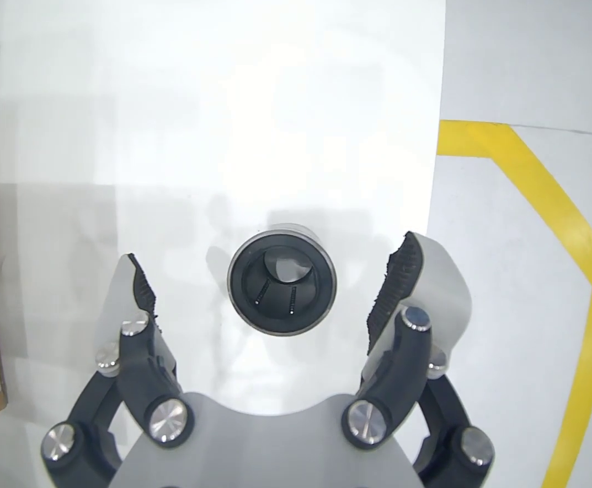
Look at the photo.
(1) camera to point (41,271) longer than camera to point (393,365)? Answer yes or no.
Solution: yes
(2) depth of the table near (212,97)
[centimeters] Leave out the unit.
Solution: 17.3
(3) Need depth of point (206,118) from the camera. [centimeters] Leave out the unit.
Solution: 17.6
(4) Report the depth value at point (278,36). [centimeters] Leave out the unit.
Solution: 16.4
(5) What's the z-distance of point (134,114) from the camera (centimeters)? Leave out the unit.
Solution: 17.8
